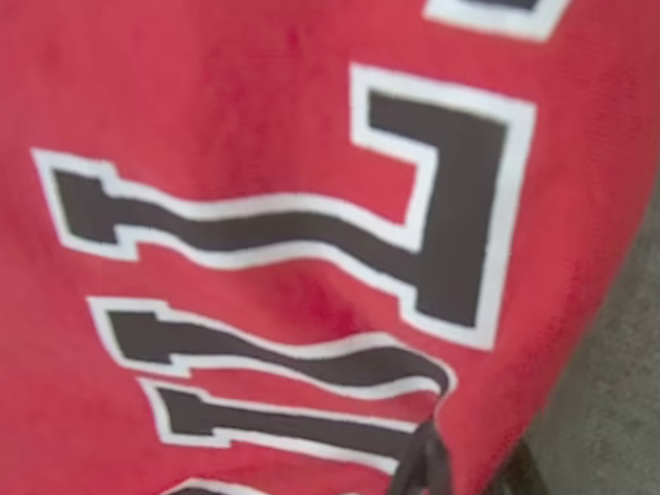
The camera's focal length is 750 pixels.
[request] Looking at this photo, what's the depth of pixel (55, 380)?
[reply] 13.2cm
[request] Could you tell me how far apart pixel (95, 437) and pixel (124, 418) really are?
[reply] 0.9cm
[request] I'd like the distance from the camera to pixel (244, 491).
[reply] 11.9cm
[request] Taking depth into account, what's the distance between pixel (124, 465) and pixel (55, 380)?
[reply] 1.8cm
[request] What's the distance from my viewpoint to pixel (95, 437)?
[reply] 13.3cm
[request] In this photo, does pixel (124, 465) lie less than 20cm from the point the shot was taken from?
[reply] Yes
